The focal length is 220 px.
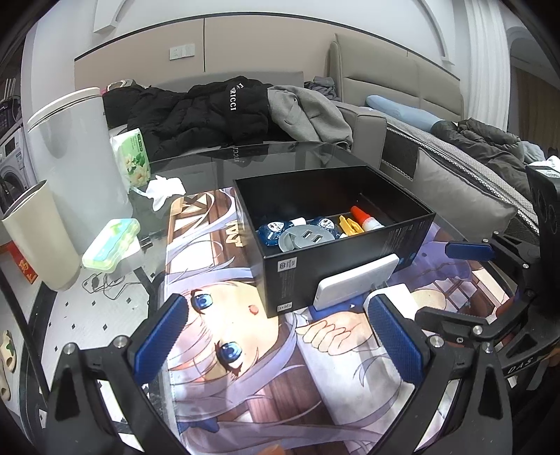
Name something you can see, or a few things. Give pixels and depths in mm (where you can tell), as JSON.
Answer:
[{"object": "tissue pack", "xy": [131, 158], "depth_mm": 328}, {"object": "grey round USB hub", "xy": [301, 240], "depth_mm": 218}, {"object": "grey cushion", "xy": [462, 203], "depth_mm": 505}, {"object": "white bin", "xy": [70, 168]}, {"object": "yellow clip", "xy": [350, 226]}, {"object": "printed anime mat", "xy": [245, 368], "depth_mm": 137}]

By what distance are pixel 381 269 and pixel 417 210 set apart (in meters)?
0.081

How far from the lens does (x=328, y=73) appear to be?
1.225 meters

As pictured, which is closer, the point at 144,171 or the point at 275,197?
the point at 275,197

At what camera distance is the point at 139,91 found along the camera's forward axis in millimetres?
746

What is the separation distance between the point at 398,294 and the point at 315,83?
1.456 metres

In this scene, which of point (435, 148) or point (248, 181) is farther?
point (435, 148)

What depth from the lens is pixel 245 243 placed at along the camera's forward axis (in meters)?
0.208

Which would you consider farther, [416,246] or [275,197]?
[275,197]

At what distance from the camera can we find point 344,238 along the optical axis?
0.462ft

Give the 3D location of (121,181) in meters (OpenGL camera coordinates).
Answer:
(-0.266, 0.087, -0.284)

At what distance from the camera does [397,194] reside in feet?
0.709

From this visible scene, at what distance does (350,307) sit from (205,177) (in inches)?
13.94

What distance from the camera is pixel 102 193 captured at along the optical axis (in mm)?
228

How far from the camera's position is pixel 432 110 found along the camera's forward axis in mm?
1424

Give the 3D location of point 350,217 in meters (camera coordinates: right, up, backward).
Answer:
(0.099, 0.021, -0.283)

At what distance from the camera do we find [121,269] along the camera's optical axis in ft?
0.640

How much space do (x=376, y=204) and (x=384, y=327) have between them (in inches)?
7.86
